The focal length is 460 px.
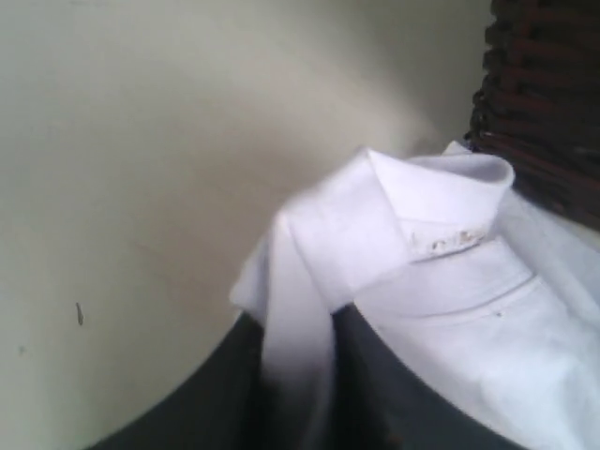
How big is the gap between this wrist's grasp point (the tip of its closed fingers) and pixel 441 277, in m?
0.104

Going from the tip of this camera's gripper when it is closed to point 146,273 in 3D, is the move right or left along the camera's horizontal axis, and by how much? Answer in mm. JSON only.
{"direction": "left", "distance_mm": 83}

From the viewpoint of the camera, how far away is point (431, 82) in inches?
11.49

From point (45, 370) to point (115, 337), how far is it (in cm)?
3.7

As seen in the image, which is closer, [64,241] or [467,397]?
[467,397]

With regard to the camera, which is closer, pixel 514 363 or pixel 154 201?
pixel 514 363

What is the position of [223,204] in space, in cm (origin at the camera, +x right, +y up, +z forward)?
(-4.3, 0.1, 26.4)

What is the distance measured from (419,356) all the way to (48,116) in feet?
0.979

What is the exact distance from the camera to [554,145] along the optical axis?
19.8cm

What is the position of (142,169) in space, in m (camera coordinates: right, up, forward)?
(-0.097, 0.024, 0.290)

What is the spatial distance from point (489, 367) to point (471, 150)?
0.117m

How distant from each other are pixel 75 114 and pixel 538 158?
0.296 meters

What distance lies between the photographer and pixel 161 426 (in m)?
0.065

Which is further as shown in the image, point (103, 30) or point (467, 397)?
point (103, 30)

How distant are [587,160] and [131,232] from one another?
228mm

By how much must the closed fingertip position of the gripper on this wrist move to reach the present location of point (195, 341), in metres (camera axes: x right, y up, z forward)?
(-0.051, -0.031, 0.101)

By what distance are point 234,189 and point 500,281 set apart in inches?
5.80

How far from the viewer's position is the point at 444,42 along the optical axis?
0.311 meters

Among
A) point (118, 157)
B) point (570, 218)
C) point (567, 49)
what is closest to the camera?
point (567, 49)

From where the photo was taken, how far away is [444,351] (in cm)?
18.8

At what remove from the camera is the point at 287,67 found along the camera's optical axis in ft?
1.058

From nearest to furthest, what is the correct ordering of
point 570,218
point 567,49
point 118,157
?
1. point 567,49
2. point 570,218
3. point 118,157

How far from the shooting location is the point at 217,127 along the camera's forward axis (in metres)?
0.300

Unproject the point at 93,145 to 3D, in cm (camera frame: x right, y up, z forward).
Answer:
(-13.7, 4.1, 31.0)

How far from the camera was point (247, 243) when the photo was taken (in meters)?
0.247

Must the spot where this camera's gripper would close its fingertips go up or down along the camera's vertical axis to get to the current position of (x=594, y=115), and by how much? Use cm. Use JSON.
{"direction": "up", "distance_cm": 6.8}

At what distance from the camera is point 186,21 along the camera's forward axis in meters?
0.374
